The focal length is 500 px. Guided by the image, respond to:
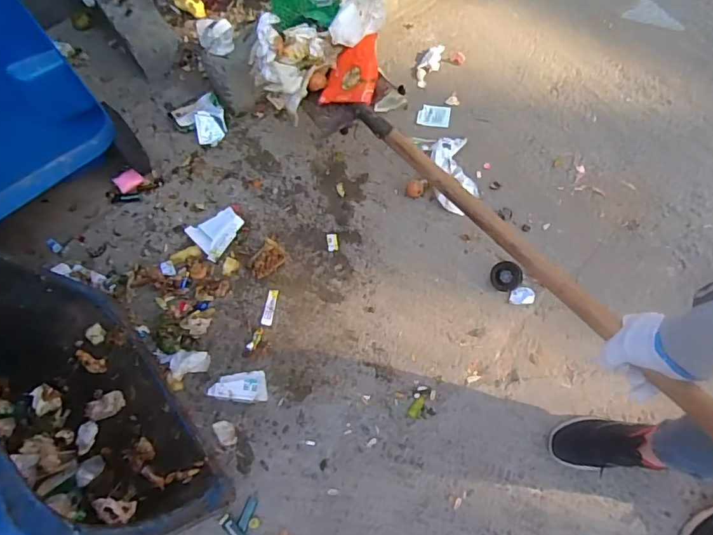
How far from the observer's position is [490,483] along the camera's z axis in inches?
41.84

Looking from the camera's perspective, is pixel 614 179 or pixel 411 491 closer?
pixel 411 491

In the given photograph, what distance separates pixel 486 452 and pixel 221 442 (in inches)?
22.87

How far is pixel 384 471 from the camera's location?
1.084 meters

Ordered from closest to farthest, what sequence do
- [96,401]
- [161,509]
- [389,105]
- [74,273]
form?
1. [161,509]
2. [96,401]
3. [74,273]
4. [389,105]

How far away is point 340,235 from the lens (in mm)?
1294

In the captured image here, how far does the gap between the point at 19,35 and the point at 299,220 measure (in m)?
0.691

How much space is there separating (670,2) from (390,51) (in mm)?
850

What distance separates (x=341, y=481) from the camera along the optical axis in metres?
1.087

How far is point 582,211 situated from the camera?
128.5cm

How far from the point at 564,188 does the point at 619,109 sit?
313 millimetres

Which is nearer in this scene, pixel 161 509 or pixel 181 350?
pixel 161 509

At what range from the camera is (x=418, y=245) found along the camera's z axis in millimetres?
1274

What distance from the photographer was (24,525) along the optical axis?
55.9cm

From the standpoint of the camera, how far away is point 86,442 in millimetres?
1093

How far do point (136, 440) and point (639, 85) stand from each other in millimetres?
1580

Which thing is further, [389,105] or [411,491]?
[389,105]

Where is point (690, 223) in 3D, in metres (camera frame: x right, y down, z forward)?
(0.835, -0.111, 1.250)

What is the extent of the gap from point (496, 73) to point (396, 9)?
14.67 inches

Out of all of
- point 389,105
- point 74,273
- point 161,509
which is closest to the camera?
point 161,509

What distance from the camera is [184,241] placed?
4.280 feet

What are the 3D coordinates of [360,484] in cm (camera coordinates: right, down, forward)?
(0.8, 46.8, 108.3)

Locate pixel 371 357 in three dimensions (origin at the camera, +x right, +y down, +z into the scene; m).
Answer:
(0.036, 0.212, 1.179)
